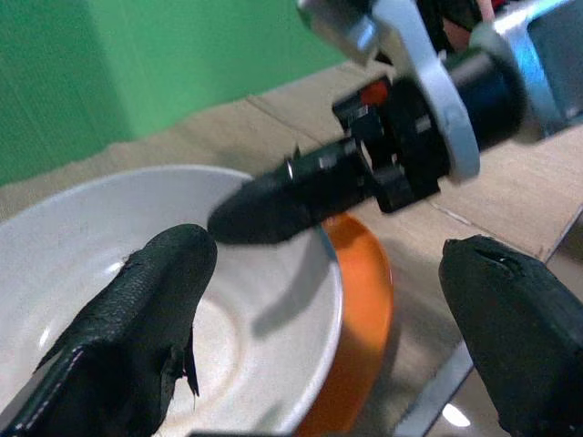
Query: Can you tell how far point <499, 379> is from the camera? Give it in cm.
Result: 7.6 centimetres
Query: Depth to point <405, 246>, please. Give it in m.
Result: 0.266 metres
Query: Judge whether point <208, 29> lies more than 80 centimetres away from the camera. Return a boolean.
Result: False
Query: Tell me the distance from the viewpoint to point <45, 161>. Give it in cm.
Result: 32.6 centimetres
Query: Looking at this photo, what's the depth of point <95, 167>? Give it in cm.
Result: 34.6 centimetres
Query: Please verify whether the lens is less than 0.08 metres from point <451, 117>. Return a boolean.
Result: False
